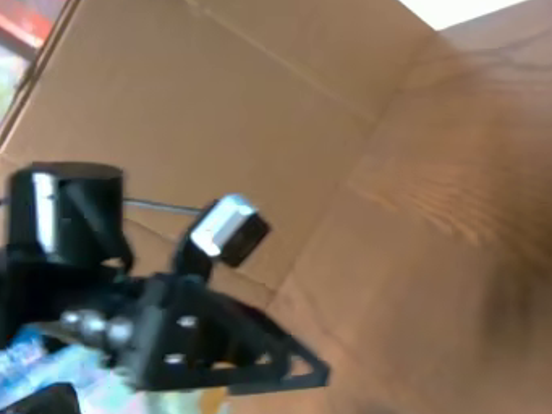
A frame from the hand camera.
Query: Looking at this photo, what's the depth of pixel (290, 157) in m? Format: JSON
Result: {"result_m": 0.998}
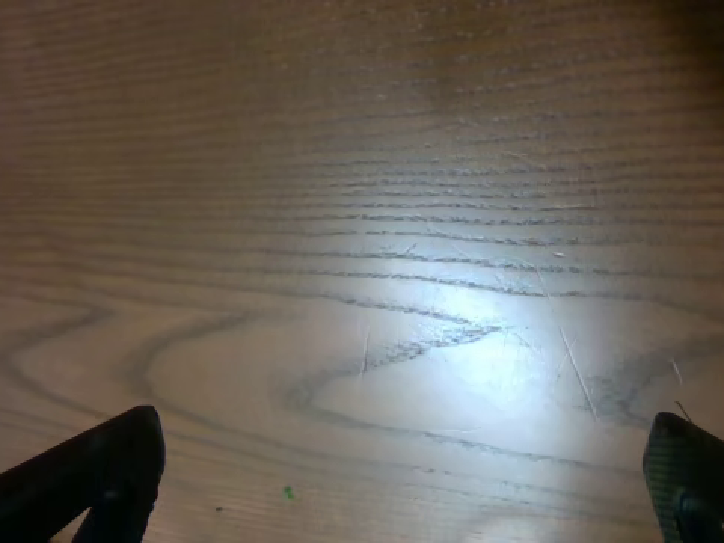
Query: Looking at this photo, what's the depth of pixel (515, 300) in m? Format: JSON
Result: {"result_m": 0.182}
